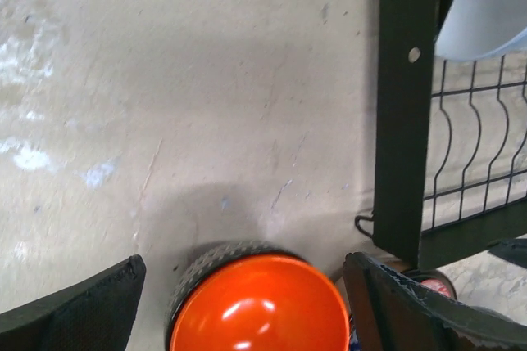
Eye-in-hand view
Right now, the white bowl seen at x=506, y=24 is 200mm from the gripper tips.
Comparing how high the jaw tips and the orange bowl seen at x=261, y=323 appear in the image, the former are higher.
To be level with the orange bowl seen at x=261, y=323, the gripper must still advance 25mm.
